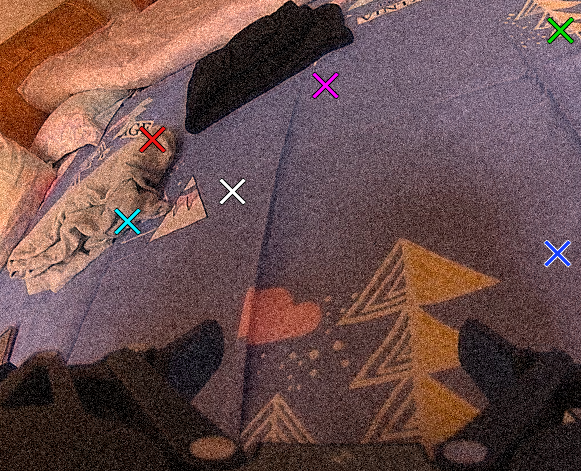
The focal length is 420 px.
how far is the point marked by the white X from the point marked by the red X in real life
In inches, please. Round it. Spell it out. nine inches
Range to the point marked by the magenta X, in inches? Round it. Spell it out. eighteen inches
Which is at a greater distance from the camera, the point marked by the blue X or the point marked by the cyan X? the point marked by the cyan X
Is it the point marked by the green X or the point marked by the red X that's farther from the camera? the point marked by the red X
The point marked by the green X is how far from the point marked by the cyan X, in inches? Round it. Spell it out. nineteen inches
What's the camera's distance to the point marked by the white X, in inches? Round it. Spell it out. fifteen inches
